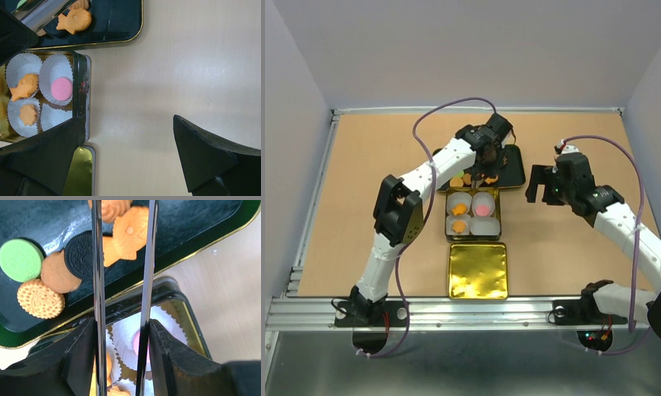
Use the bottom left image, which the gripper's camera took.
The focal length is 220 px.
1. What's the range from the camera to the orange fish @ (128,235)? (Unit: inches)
Approx. 7.8 inches.
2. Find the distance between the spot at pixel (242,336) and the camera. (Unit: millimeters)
Approx. 262 millimeters.
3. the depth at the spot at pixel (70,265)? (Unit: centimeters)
Approx. 20.6 centimeters.
